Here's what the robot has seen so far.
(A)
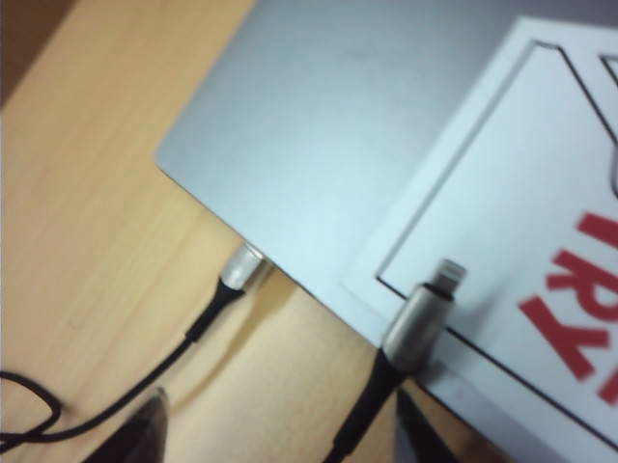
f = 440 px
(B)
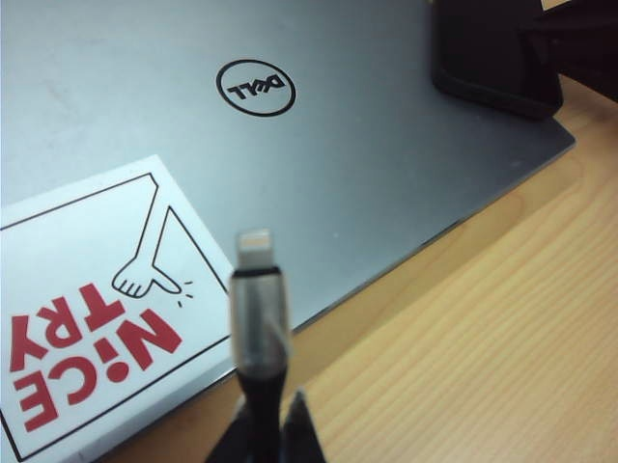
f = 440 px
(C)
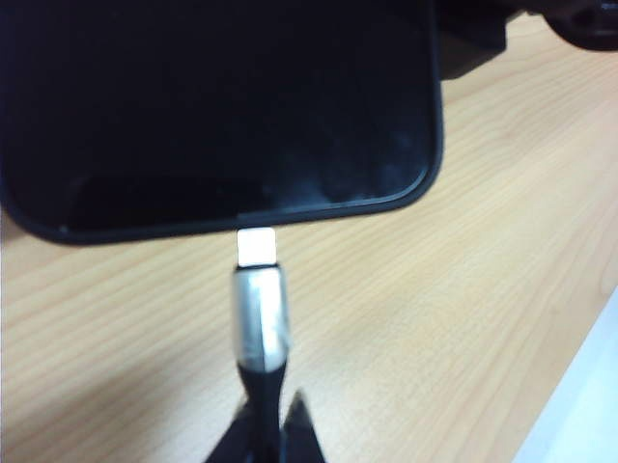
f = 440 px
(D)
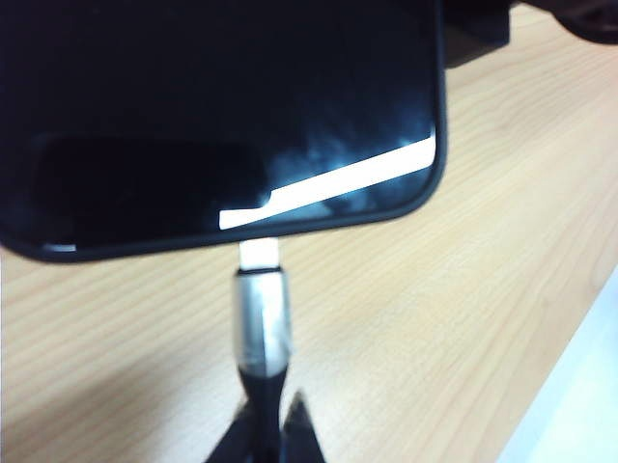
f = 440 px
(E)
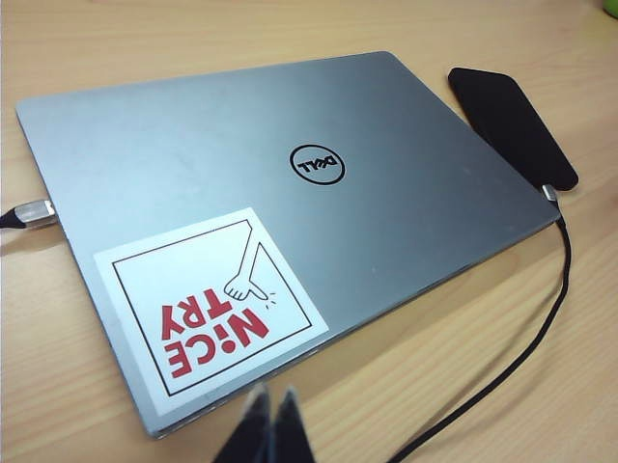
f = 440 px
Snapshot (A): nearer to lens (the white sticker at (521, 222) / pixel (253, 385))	the white sticker at (521, 222)
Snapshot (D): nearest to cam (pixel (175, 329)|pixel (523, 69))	pixel (175, 329)
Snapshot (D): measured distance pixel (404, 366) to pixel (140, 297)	4.4 inches
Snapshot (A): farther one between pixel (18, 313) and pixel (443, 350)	pixel (18, 313)
